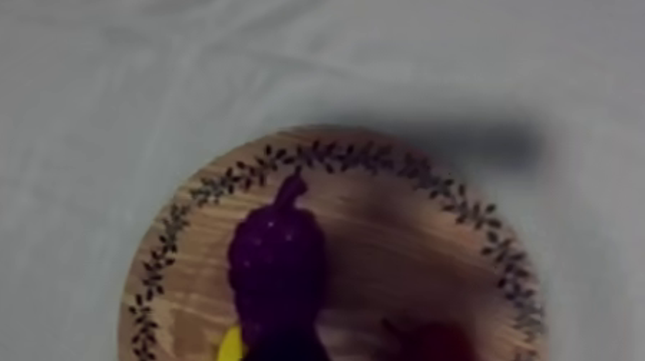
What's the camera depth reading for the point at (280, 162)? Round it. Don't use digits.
Forty centimetres.
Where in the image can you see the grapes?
(277, 261)
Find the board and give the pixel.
(480, 232)
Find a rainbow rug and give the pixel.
No rainbow rug visible.
